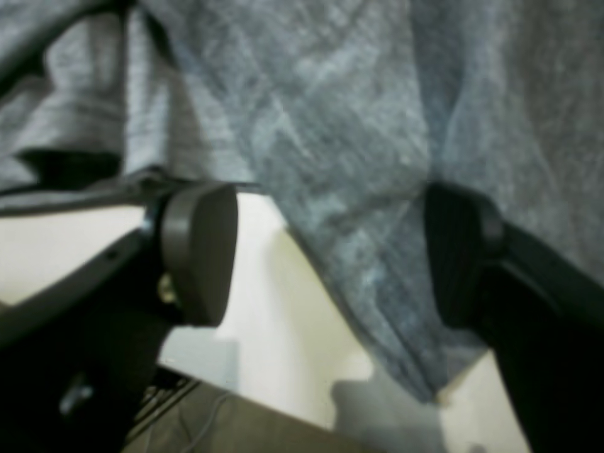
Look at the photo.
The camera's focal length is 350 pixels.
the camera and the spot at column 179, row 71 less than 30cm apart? yes
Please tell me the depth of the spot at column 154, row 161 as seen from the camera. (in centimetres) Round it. 15
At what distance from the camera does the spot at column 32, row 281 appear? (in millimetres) 181
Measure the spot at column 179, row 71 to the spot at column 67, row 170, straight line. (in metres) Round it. 0.07
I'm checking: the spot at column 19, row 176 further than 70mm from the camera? yes
